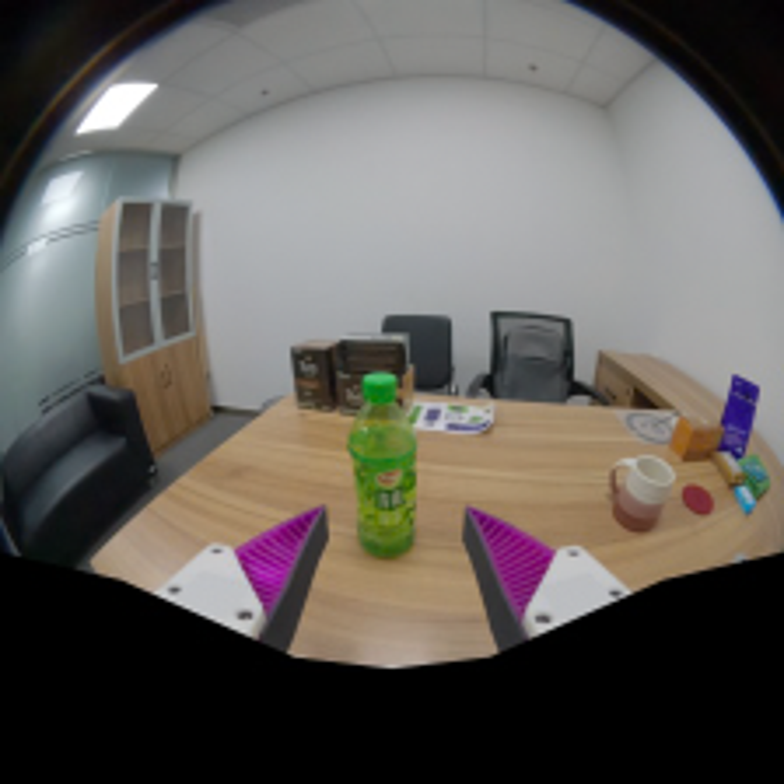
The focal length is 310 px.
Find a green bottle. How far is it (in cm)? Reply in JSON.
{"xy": [383, 442], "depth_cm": 24.3}
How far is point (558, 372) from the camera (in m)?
1.28
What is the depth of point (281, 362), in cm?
213.7
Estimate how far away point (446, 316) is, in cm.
177.8
